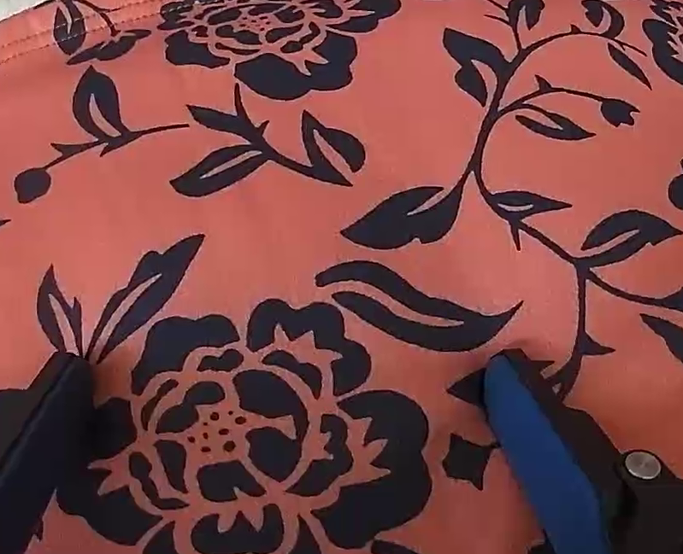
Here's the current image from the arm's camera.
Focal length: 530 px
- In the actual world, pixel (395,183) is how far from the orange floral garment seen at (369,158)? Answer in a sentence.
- I'd say 0.010 m.
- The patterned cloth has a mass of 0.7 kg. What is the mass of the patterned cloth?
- 0.7 kg
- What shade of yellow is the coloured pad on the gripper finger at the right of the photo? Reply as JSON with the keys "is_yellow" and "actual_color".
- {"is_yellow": false, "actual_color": "blue"}
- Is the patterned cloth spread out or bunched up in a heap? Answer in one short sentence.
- The cloth is spread out.
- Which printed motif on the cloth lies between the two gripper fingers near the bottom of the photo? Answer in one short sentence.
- A large dark flower is printed on the cloth between the two gripper fingers.
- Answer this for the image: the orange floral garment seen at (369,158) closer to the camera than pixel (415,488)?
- Nope
